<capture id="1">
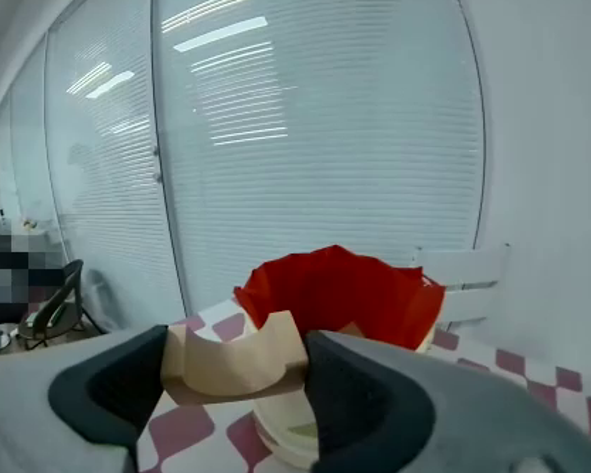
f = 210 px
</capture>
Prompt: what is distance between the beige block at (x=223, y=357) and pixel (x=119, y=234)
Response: 111.0 centimetres

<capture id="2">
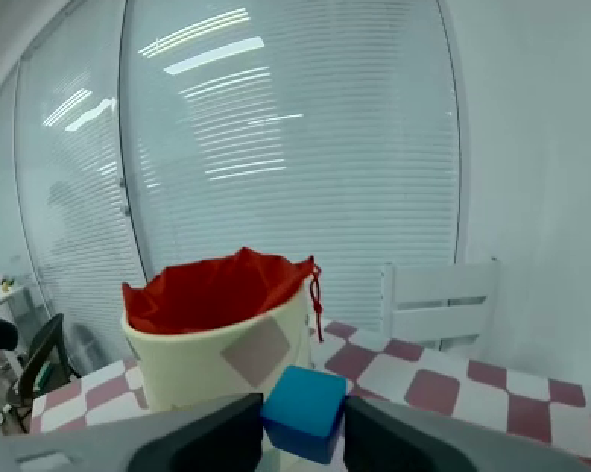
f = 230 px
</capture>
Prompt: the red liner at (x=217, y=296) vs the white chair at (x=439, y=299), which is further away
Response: the white chair

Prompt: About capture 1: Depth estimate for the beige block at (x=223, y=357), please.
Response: 8.4 centimetres

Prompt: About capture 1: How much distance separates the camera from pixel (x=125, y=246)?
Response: 84.2 centimetres

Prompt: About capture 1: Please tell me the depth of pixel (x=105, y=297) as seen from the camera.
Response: 102.0 centimetres

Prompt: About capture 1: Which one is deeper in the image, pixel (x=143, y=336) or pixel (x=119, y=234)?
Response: pixel (x=119, y=234)

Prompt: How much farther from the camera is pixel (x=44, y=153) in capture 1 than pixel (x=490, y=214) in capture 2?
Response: 23.3 centimetres

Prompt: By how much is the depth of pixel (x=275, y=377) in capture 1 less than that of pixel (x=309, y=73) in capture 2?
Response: 51.6 centimetres

